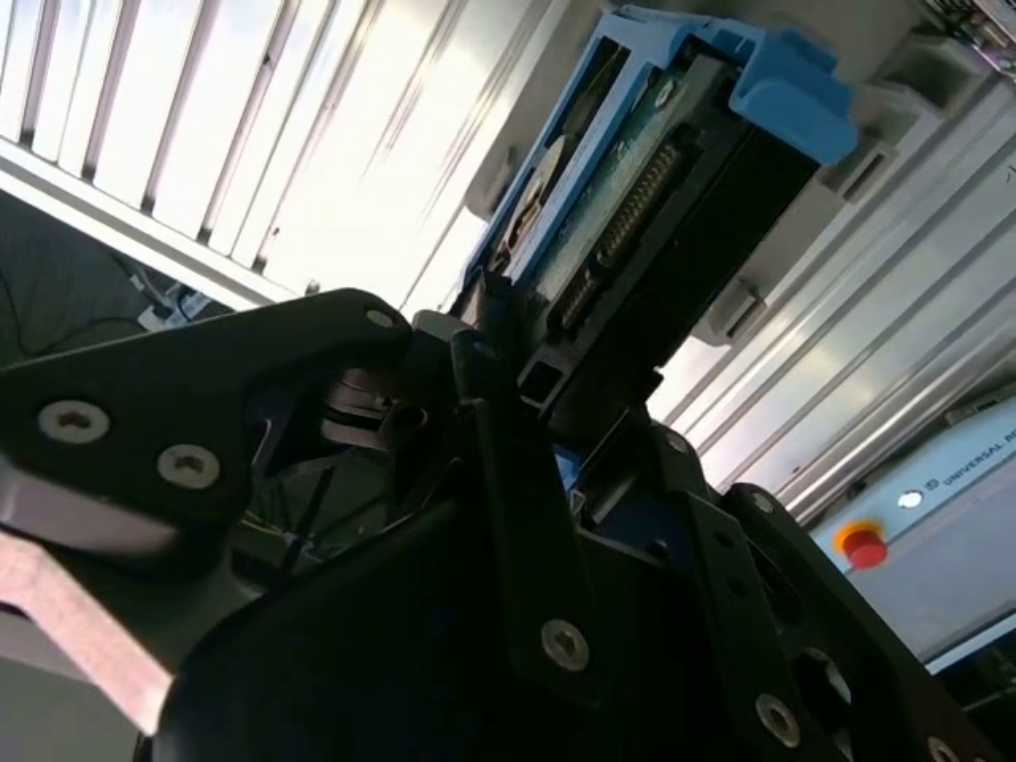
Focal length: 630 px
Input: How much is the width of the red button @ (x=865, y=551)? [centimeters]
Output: 2.9 cm
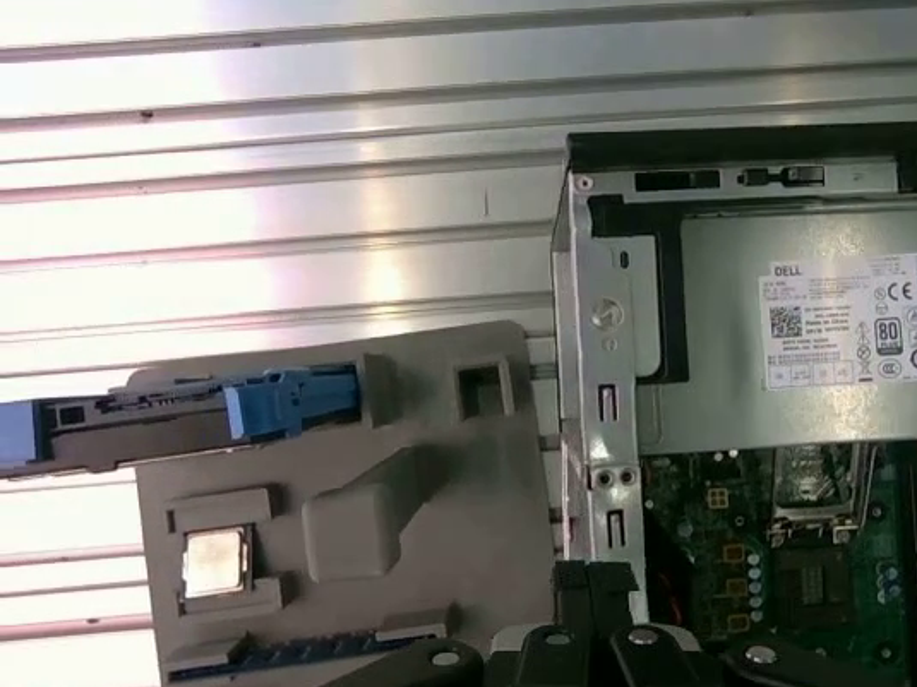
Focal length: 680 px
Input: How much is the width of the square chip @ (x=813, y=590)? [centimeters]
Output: 4.1 cm
